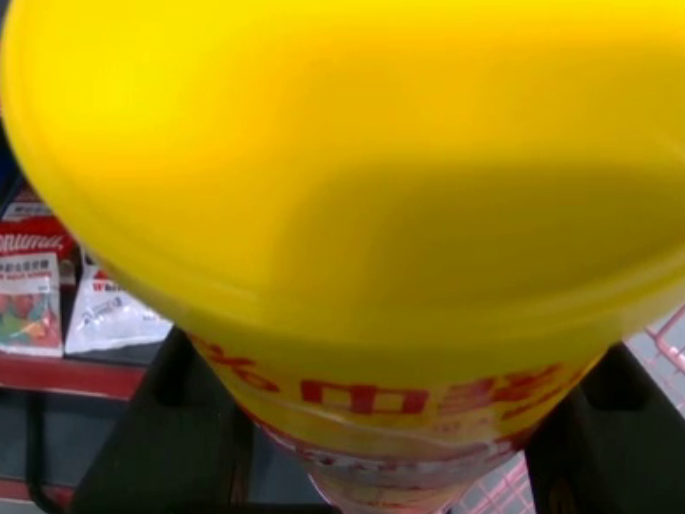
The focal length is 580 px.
> Point 37,335 or point 53,412: which one is farther away from the camera?
Point 53,412
> Work out how far point 53,291 is from point 117,298. No need to be exact.
7 cm
> Straight-line distance, point 46,370 to point 53,412? No need to be exact.
43 cm
> From where the camera stands, is point 83,439 or point 117,298 closer?
Point 117,298
